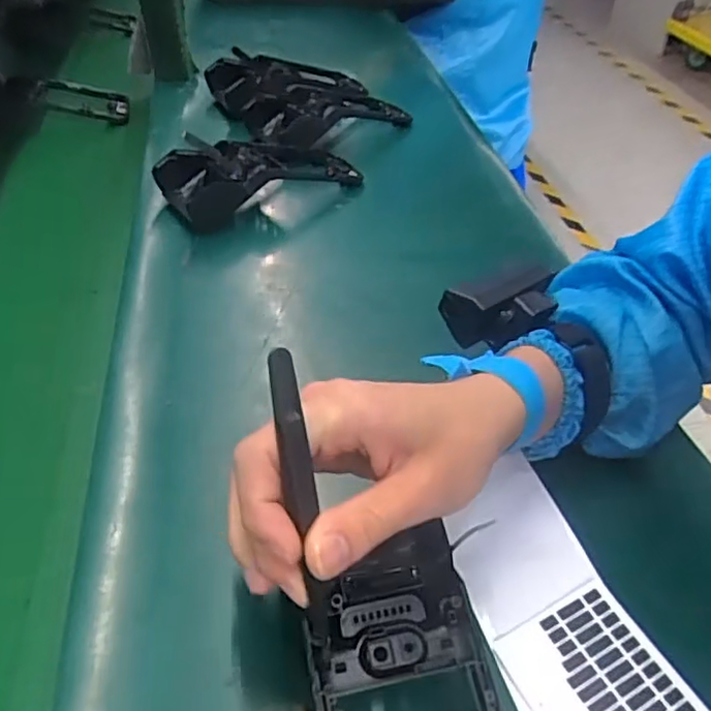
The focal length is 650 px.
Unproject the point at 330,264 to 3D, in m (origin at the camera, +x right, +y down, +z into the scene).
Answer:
(-0.021, -0.075, 0.529)

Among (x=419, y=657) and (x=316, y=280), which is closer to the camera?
(x=419, y=657)

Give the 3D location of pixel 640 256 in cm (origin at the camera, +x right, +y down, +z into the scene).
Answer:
(17.3, -6.0, 39.2)

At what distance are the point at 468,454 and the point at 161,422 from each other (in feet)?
0.660

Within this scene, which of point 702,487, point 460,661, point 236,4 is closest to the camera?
point 460,661

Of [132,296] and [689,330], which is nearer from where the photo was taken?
[689,330]

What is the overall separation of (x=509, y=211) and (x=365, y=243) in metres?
0.147

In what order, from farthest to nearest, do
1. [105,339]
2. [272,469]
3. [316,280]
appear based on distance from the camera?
[316,280], [105,339], [272,469]

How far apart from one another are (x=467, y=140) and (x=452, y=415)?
502 mm

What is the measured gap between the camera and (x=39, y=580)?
0.329 meters

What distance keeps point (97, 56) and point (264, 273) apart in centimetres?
53.8

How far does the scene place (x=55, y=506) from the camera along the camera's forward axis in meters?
0.362

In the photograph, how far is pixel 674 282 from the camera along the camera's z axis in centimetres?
38.5

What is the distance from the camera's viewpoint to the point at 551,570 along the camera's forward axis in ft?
1.100

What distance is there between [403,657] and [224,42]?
34.71 inches

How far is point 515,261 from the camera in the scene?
1.752 ft

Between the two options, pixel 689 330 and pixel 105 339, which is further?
pixel 105 339

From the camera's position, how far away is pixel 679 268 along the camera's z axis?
381 mm

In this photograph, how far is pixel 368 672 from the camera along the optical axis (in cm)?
26.4

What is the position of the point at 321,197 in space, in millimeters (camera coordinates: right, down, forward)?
(-32, -150, 616)

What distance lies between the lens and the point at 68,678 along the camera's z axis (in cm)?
28.9

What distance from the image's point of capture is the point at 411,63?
90.0 centimetres

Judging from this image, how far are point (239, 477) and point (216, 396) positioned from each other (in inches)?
6.66
